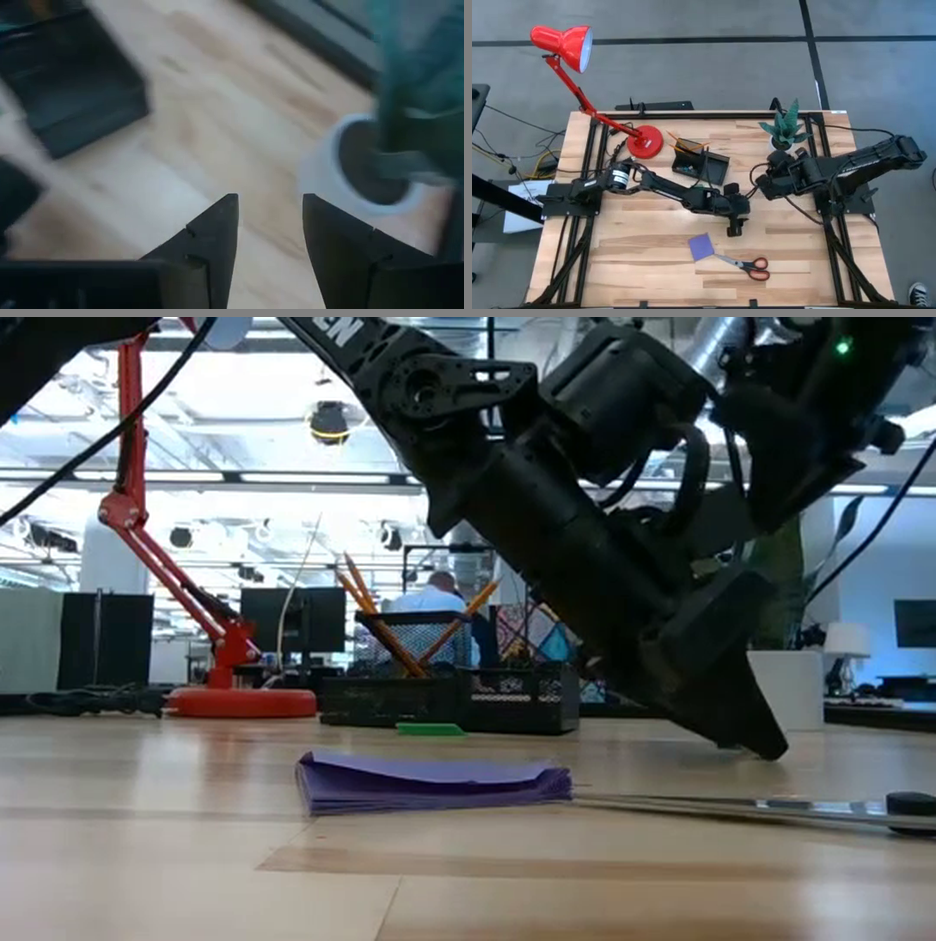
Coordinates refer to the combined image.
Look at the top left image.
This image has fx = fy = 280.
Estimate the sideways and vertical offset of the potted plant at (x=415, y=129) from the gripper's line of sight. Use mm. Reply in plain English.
The offset is 78 mm to the right and 18 mm up.
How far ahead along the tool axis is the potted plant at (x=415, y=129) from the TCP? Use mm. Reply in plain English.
45 mm ahead.
